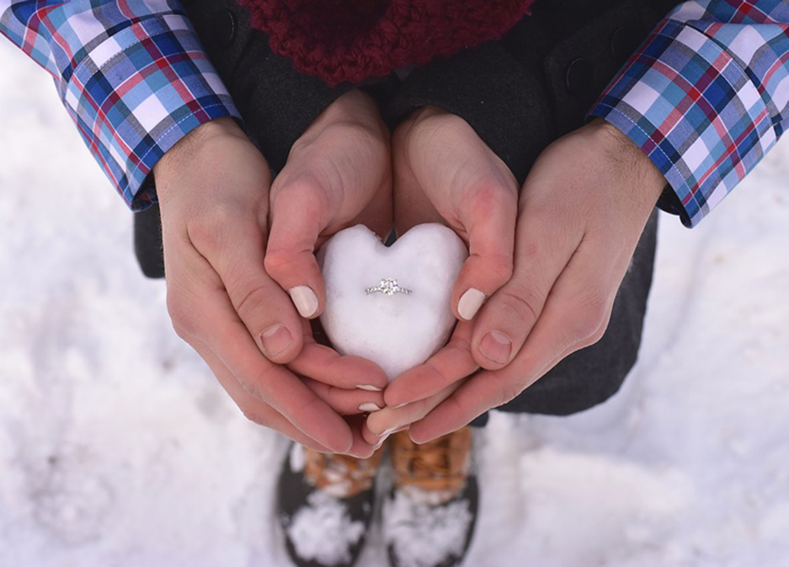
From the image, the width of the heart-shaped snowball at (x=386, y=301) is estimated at 65 mm.
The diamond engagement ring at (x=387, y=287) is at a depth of 474 mm.
